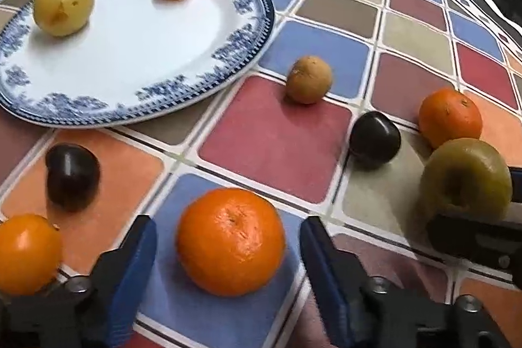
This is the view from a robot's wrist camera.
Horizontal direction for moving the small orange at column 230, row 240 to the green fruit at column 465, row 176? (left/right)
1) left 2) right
2
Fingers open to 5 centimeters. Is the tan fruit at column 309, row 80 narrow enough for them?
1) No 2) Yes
2
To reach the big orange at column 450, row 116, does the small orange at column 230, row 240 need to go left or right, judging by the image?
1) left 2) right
2
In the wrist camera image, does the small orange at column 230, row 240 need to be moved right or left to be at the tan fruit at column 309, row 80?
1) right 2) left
1
